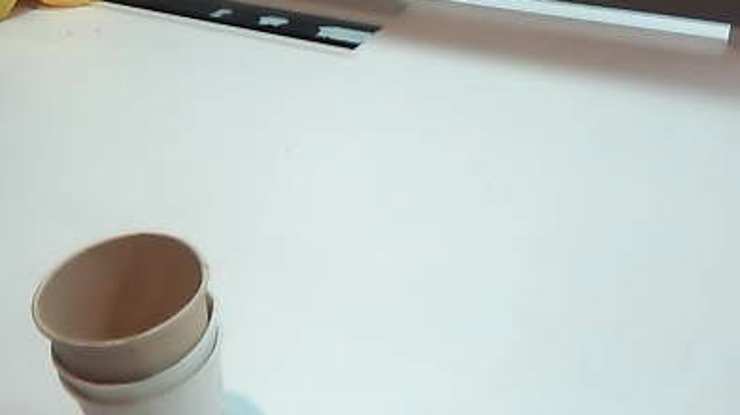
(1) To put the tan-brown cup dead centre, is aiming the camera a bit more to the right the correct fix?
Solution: no
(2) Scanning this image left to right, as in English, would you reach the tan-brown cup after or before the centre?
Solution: before
